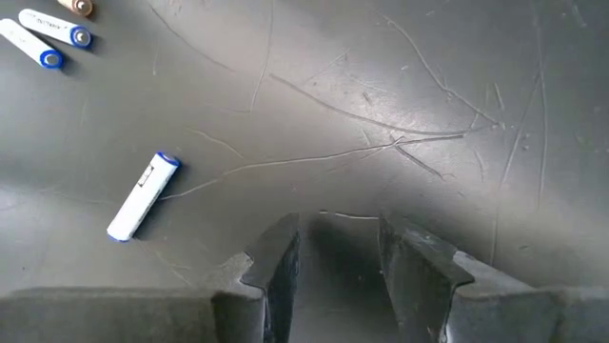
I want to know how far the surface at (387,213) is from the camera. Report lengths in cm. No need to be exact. About 10 centimeters from the camera.
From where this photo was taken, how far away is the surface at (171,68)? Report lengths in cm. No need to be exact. I'd say 15 centimeters.
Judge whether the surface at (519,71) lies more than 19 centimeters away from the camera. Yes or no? no
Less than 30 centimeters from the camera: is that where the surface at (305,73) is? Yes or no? yes
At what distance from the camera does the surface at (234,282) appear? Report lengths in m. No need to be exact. It's 0.06 meters away.
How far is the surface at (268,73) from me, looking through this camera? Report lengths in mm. Maybe 133 millimeters.
